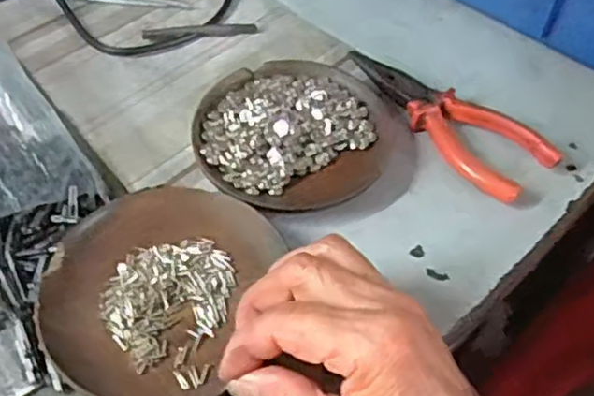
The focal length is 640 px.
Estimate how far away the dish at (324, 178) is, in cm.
38.5
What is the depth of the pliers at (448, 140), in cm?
39.7
